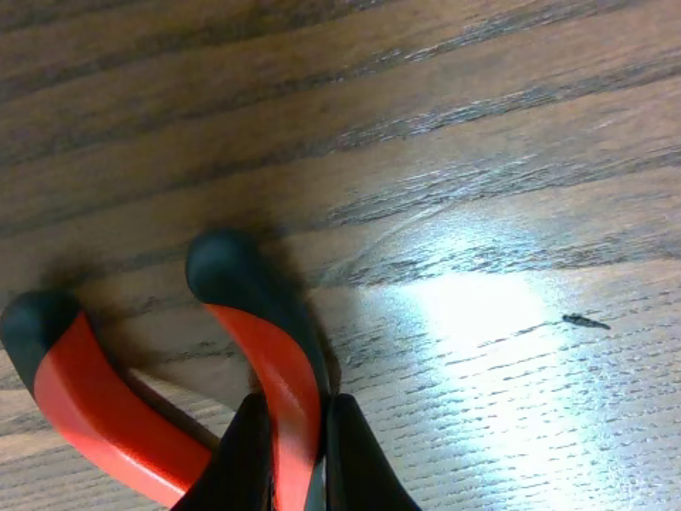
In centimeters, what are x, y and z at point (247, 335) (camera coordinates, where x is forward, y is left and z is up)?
(8.3, 1.7, -1.5)

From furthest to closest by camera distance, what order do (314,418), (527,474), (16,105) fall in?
(527,474)
(314,418)
(16,105)

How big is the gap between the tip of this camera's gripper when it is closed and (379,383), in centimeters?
1.8

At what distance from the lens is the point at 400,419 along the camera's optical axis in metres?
0.104

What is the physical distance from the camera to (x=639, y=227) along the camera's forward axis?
3.41 inches

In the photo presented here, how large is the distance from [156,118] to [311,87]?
0.025m

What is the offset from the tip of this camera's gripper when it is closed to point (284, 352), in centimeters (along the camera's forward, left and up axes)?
(-1.0, 0.2, 1.6)

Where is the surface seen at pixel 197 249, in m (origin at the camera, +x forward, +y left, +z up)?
(0.078, 0.025, 0.001)

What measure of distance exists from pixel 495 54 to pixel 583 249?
40 mm

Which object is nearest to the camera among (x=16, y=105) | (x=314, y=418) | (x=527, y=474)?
(x=16, y=105)

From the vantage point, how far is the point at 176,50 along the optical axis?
0.216 ft

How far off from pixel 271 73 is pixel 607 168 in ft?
0.190

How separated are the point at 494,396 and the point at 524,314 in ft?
0.071

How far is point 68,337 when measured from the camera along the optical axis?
83mm

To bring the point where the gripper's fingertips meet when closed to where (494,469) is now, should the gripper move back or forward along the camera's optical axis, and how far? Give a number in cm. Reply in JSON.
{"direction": "forward", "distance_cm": 1.9}

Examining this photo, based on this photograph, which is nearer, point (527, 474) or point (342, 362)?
point (342, 362)

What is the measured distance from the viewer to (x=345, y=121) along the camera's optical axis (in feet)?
0.240

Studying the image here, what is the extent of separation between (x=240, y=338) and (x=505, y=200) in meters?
0.053

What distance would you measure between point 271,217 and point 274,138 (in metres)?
0.014

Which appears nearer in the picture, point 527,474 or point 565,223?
point 565,223

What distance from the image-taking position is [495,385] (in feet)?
0.333

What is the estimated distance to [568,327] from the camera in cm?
9.6

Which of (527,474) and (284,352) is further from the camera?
(527,474)

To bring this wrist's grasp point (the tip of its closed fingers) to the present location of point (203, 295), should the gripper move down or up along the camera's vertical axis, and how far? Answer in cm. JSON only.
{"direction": "up", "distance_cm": 2.7}

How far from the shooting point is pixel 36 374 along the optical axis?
0.082 m

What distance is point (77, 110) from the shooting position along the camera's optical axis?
6.8cm

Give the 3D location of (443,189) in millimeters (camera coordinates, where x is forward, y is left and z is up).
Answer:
(80, -17, 11)
